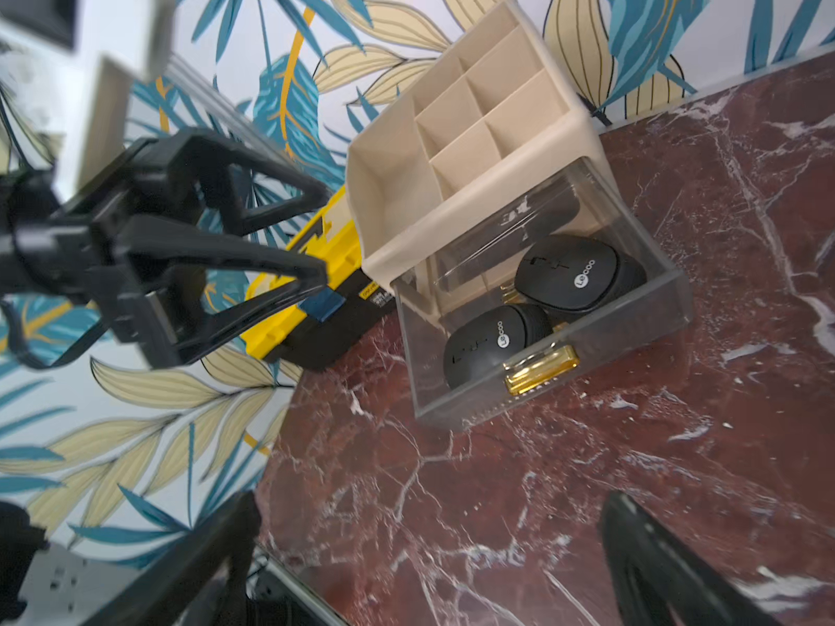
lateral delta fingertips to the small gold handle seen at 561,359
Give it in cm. right 8.3 centimetres
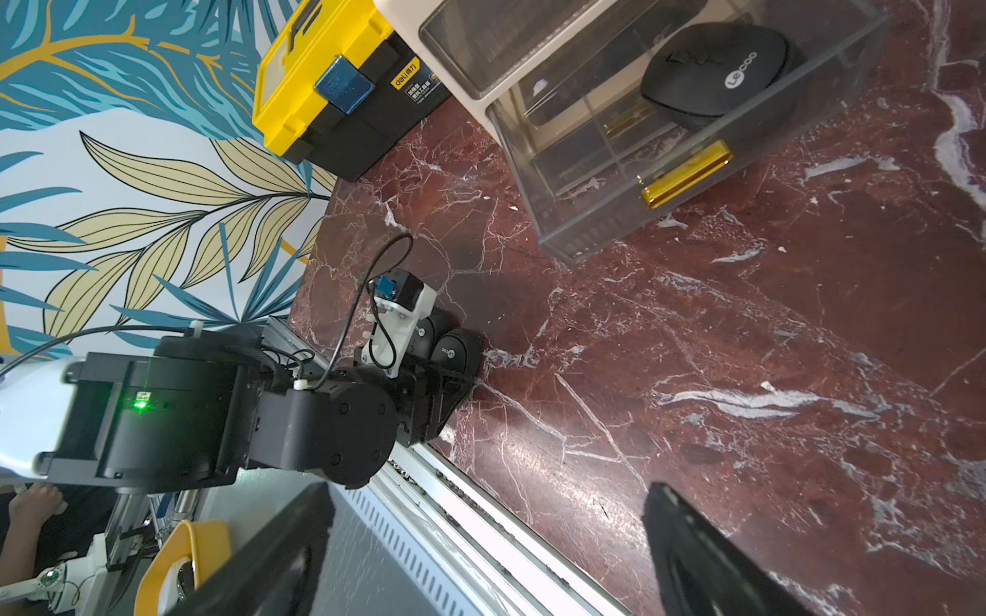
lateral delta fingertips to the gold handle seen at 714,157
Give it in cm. right 12.9 centimetres
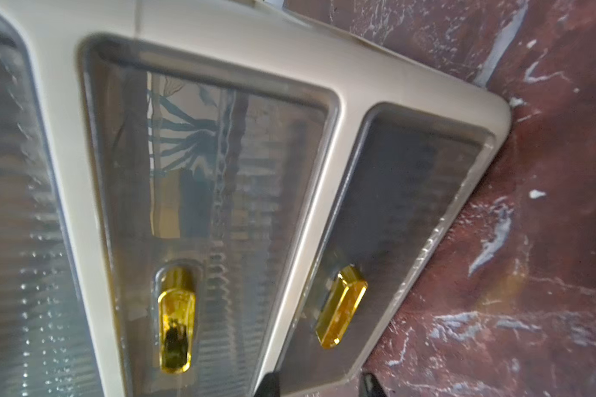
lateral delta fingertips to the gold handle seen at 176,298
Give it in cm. left 5.3 centimetres
